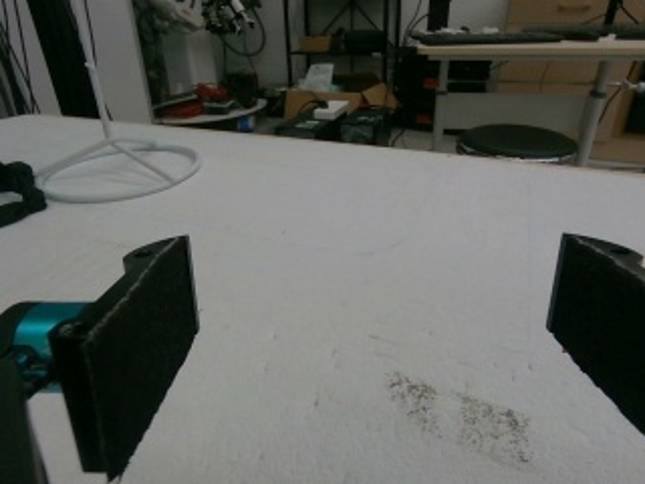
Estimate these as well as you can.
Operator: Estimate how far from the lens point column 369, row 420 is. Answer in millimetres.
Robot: roughly 154 millimetres
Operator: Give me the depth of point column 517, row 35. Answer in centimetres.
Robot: roughly 140.0 centimetres
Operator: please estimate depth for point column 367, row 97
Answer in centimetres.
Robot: roughly 256.0 centimetres
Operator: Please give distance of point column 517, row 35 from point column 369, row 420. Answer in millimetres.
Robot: roughly 1569 millimetres
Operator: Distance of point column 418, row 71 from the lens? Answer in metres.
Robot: roughly 2.684 metres
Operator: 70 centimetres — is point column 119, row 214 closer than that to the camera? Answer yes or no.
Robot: yes
